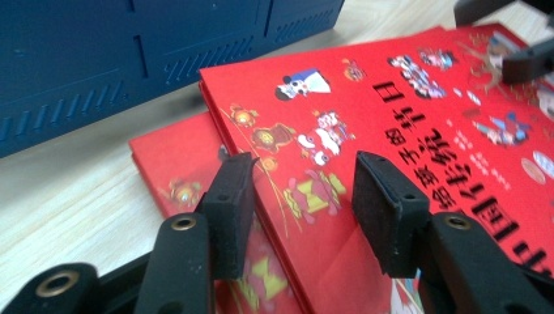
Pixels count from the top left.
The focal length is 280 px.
does the camera sit more than 12cm from the top red book seen at column 392, row 98
Answer: Yes
I'd like the distance from the camera to the surface at column 220, row 207. (Unit: cm) Digits only.
Answer: 7
For the surface at column 374, row 189 and the surface at column 179, row 89, whose distance to the camera is larger?
Answer: surface at column 179, row 89
